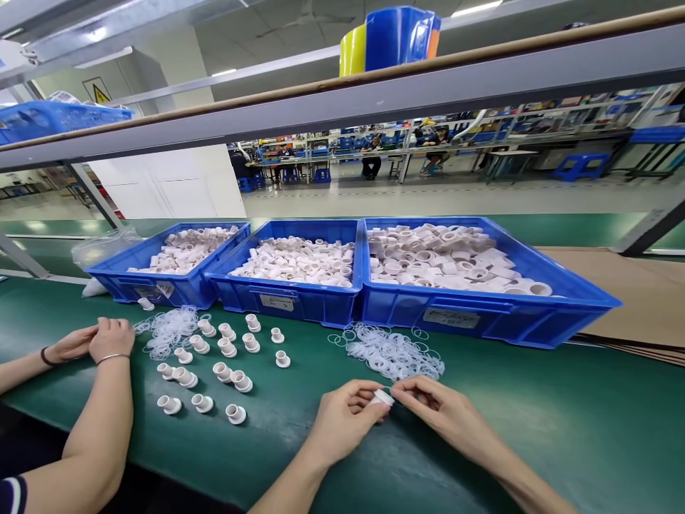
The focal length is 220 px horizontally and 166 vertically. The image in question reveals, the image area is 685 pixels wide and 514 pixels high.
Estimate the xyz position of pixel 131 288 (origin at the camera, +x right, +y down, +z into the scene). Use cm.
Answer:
(-60.2, 12.6, 50.5)

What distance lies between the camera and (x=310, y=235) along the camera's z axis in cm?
88.7

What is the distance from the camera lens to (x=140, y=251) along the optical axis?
2.043ft

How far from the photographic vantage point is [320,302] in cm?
49.5

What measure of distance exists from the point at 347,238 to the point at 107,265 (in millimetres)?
812

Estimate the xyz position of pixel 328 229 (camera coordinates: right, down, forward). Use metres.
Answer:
(-0.055, -0.138, 0.875)

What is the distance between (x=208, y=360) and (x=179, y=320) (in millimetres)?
156

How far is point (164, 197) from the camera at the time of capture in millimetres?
2013

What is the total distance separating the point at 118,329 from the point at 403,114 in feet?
3.223

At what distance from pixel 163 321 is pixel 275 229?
0.575 metres

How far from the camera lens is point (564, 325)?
529mm

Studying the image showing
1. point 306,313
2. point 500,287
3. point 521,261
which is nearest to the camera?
point 306,313

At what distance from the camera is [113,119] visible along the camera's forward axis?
47.2 cm

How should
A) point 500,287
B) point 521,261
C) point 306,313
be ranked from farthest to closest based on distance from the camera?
point 521,261 > point 500,287 > point 306,313

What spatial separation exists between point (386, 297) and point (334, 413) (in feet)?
0.900

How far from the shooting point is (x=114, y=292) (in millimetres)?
521

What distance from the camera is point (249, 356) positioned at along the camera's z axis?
45.7 cm

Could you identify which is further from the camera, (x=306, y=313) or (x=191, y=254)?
(x=191, y=254)

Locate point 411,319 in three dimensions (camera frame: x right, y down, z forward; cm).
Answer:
(14.0, 18.2, 55.9)

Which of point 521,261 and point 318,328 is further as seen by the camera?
point 521,261

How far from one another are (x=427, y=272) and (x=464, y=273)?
0.085 meters

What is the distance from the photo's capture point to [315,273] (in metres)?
0.592
